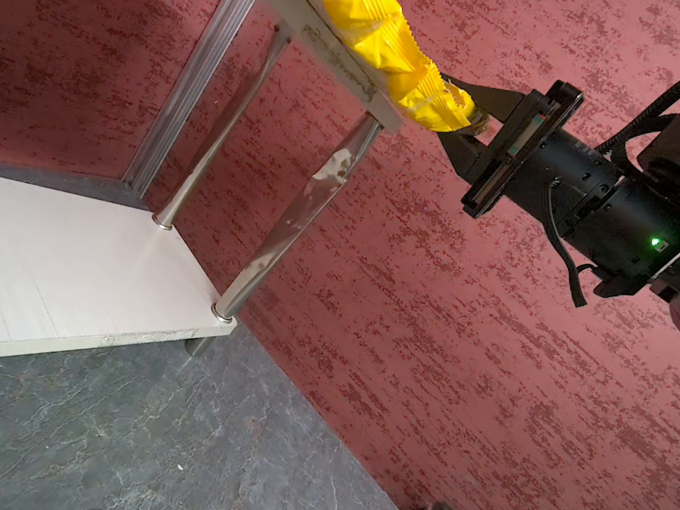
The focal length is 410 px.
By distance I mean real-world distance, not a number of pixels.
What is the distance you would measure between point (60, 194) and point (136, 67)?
276 millimetres

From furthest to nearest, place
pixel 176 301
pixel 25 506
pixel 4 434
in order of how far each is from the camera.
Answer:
pixel 176 301, pixel 4 434, pixel 25 506

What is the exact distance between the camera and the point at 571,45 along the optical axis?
1.905 ft

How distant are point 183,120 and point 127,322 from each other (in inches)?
18.59

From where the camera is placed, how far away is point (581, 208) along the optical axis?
0.33 meters

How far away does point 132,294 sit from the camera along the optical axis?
15.47 inches

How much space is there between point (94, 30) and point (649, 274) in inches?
24.95

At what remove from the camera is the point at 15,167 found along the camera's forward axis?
50.8 cm

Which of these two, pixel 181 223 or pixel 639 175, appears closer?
pixel 639 175

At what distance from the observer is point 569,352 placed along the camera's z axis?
0.59 meters

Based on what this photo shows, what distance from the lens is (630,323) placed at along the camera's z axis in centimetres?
57.3

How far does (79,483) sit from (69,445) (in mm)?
32

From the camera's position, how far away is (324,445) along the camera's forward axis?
22.22 inches

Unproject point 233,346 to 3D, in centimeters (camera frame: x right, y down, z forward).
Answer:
(-15.6, 12.4, 57.8)

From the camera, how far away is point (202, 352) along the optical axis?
19.94 inches

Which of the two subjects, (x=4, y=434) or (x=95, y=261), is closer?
(x=4, y=434)

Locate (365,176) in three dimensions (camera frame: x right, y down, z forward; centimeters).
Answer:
(3.2, -10.7, 65.1)

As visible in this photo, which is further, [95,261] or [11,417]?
[95,261]

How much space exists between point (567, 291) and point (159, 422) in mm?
521

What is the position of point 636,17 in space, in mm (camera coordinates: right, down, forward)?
(328, -249, 564)

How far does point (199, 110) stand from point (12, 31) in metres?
0.31

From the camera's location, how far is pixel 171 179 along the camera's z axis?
29.59 inches

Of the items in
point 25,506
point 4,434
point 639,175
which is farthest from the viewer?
point 639,175
